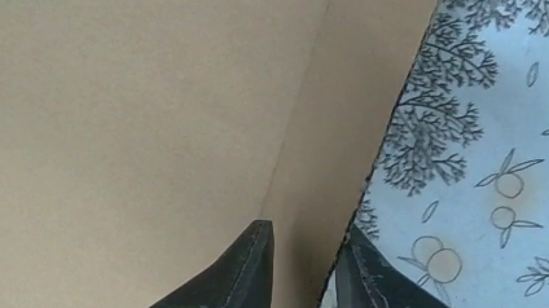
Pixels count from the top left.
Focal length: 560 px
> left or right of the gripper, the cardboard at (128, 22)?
Left
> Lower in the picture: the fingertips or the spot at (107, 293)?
The spot at (107, 293)
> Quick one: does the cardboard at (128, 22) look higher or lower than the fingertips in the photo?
Higher
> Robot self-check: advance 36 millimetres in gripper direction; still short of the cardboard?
Yes
